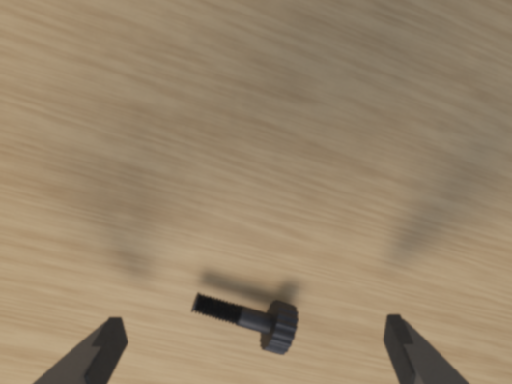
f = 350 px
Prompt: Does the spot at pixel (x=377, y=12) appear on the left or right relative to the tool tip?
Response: right

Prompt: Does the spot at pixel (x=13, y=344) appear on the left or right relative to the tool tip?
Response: left

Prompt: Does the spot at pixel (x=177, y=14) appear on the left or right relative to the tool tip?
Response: left

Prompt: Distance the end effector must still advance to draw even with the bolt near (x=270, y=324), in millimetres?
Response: about 14 millimetres

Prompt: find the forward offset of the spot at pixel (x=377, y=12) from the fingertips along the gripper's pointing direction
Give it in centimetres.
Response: about 3.0 centimetres

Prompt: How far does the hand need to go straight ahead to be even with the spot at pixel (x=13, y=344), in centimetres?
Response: about 2.3 centimetres

